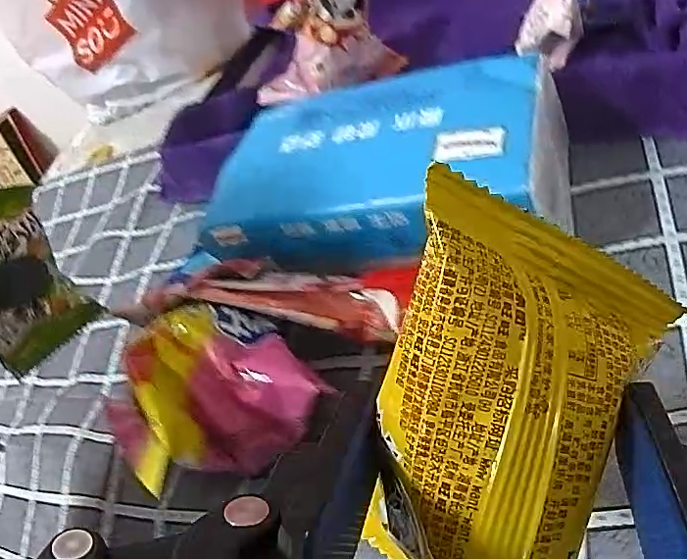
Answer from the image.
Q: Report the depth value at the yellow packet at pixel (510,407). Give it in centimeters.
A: 8.7
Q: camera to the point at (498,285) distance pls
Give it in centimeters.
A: 8.9
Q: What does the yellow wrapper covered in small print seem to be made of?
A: shiny plastic film
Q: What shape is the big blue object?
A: a rectangular box
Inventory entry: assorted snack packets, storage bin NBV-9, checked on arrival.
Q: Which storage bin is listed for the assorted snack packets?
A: NBV-9
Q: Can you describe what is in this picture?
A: A gripper holds a yellow packet with small dark print above a checked cloth, with other colourful packets, a blue box and a white bag behind it.
